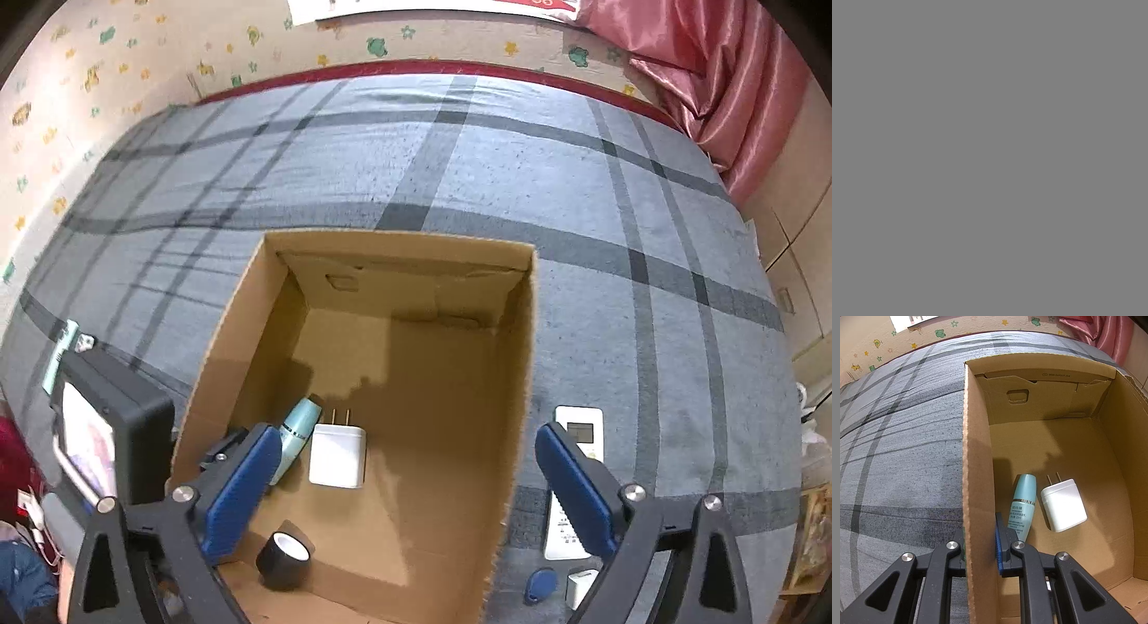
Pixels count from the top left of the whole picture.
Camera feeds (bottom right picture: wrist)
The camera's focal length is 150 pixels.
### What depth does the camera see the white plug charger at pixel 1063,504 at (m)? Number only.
0.142

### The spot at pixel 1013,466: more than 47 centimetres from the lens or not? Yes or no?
no

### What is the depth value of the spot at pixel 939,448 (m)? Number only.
0.217

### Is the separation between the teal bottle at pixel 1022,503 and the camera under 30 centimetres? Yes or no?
yes

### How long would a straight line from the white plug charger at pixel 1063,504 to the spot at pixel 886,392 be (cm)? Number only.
57.0

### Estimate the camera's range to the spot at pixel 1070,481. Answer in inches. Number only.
6.0

